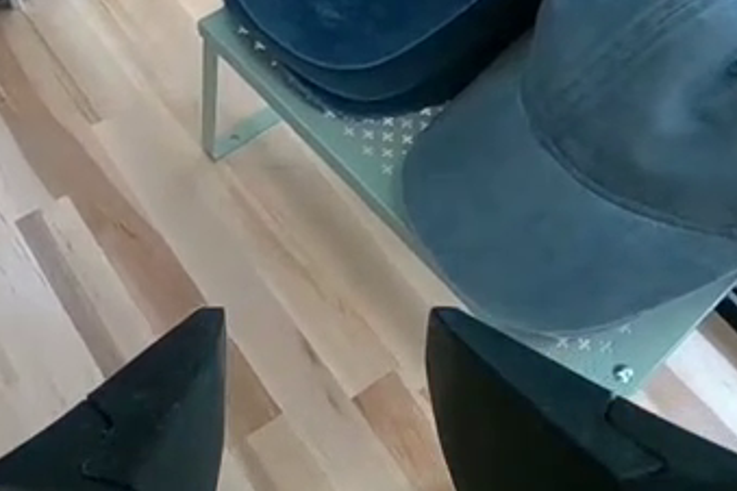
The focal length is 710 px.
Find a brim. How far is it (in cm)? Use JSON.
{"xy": [564, 263], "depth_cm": 31.9}
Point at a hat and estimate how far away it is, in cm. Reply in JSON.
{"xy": [703, 135], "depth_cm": 27.9}
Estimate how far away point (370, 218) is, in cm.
55.6
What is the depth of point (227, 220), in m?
0.548
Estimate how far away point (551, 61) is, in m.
0.320
